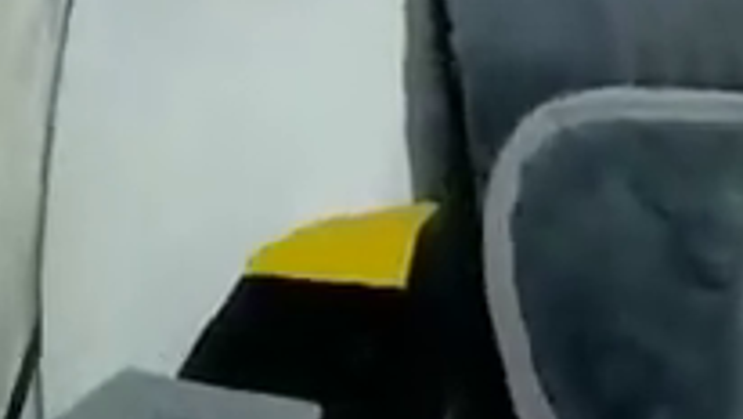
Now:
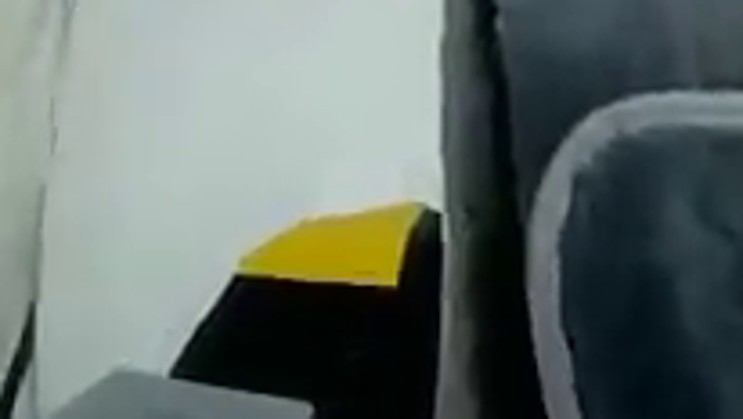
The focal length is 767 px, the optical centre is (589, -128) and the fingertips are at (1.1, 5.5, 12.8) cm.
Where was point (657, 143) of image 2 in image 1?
[596, 136]
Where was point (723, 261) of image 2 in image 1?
[659, 238]
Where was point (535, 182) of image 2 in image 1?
[487, 174]
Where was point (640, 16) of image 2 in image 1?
[583, 26]
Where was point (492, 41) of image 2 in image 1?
[448, 55]
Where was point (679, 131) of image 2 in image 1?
[617, 124]
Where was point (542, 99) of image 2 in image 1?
[494, 105]
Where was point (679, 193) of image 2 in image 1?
[617, 178]
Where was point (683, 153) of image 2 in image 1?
[621, 144]
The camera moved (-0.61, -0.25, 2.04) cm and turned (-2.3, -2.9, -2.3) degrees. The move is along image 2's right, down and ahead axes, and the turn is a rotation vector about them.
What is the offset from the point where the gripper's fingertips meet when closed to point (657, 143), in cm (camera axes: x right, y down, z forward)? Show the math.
Same point in image 1: (596, 136)
Lens distortion: small
Without the rotation = (596, 136) rotated by (2.3, 2.9, 2.3) degrees = (625, 103)
Disparity in y = 103 - 143 = -40 px
Pixels from centre = 103 - (-128) = 231 px
Depth = (focal length × move down - pixels from centre × move ahead) / disparity = (767 × (-0.25) - 231 × 2.04) / (-40) = (-191.75 - 471.24) / (-40) = -662.99 / (-40) = 16.6 cm
Right of the camera ≈ 1.5 cm
Down from the camera ≈ 6.2 cm
Offset = (right, down, depth) - fingertips = (1.5, 6.2, 16.6) - (1.1, 5.5, 12.8) = (0.4, 0.7, 3.8) cm
If I closed now, would that point be between the fingertips? no
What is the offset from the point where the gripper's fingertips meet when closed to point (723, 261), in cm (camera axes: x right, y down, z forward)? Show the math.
Same point in image 1: (659, 238)
Lens distortion: too large to triangulate
Estimated depth ≈ 14.8 cm
Right of the camera ≈ 2.9 cm
Down from the camera ≈ 8.4 cm
Offset = (right, down, depth) - fingertips = (2.9, 8.4, 14.8) - (1.1, 5.5, 12.8) = (1.8, 2.9, 2.0) cm
If I closed now, would that point be between the fingertips? no
